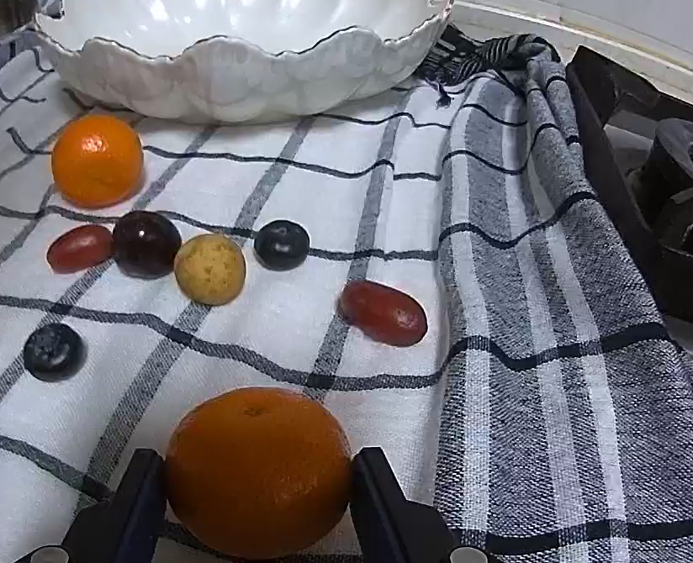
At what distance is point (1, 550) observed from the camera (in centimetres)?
10.9

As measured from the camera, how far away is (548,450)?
0.143 m

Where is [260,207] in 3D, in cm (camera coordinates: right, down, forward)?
(-3.9, -3.4, 23.3)

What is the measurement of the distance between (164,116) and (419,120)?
0.153 meters

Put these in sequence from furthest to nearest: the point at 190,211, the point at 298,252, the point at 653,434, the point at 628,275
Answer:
the point at 190,211 → the point at 298,252 → the point at 628,275 → the point at 653,434

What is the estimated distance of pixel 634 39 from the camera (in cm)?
39.8

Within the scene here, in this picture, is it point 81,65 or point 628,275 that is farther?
point 81,65

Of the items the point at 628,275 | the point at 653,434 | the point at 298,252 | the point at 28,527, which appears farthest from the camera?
the point at 298,252

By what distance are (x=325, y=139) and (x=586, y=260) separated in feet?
0.537

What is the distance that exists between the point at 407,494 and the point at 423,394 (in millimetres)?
36

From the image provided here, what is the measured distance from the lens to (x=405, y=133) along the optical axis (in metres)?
0.290

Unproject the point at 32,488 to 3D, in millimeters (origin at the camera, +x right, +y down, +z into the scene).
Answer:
(-93, 62, 126)

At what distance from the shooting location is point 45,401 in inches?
5.85

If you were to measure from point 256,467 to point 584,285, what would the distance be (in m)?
0.132

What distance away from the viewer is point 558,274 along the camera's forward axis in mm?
183

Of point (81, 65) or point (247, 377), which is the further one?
point (81, 65)

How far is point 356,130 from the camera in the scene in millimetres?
294

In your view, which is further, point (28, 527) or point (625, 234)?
point (625, 234)

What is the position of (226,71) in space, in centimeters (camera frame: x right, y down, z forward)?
(-5.3, -9.9, 22.5)

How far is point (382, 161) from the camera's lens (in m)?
0.255

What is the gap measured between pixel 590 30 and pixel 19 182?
0.479 meters

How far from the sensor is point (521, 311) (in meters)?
0.186

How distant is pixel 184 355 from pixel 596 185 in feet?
0.586
